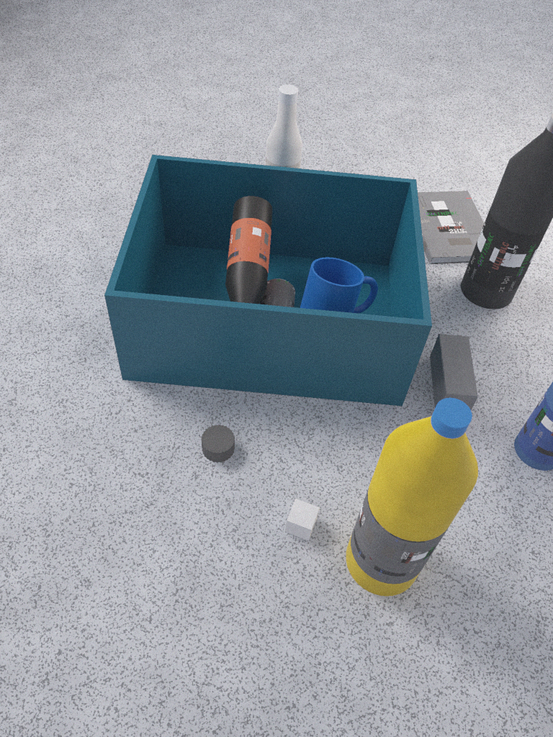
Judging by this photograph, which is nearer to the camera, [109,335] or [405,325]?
[405,325]

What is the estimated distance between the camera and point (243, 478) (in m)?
0.82

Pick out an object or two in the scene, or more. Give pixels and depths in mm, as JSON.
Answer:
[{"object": "block", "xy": [453, 370], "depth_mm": 885}, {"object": "bottle", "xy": [249, 250], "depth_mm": 912}]

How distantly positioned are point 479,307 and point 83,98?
3.090ft

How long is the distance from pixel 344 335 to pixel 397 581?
297 millimetres

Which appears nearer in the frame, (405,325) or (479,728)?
(479,728)

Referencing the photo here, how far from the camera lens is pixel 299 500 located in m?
0.77

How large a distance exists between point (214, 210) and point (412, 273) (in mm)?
346

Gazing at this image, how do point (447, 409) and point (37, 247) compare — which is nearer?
point (447, 409)

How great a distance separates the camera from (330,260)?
859mm

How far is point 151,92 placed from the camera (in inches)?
55.00

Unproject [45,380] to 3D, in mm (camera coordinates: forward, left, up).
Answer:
(901, 325, -17)

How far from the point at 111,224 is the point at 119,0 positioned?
35.85 inches

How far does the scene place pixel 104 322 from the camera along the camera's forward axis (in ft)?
3.20

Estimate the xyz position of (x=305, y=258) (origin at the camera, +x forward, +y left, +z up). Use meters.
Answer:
(1.087, -0.050, 0.187)

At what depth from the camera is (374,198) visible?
0.98 m

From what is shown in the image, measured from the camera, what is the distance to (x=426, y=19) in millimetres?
1710

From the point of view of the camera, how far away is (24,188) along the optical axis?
116.4 cm
